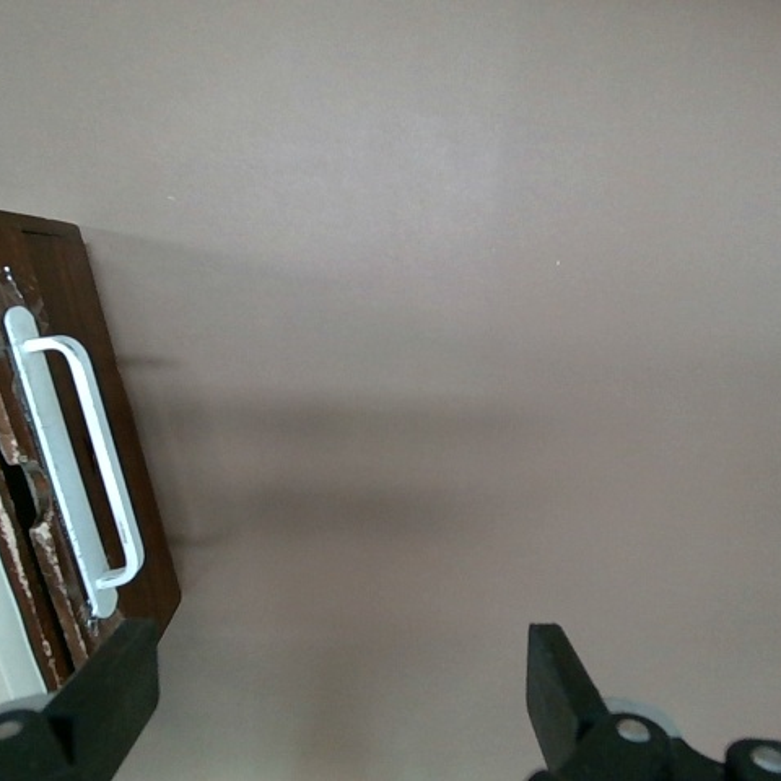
Tell me how much farther the gripper must advance to line up with the handle seen at (x=78, y=472).
roughly 10.3 inches
How should I move, left or right, to get my gripper in line with the handle seen at (x=78, y=472)?
left
